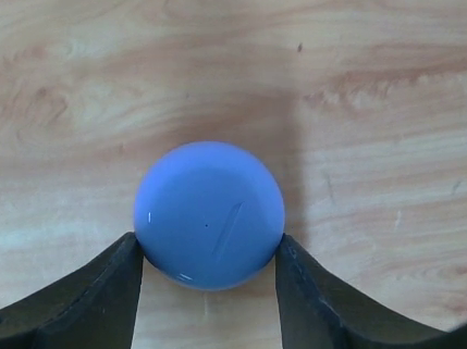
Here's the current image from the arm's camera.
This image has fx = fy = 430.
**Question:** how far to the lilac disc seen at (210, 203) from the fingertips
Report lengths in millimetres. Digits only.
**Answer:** 29

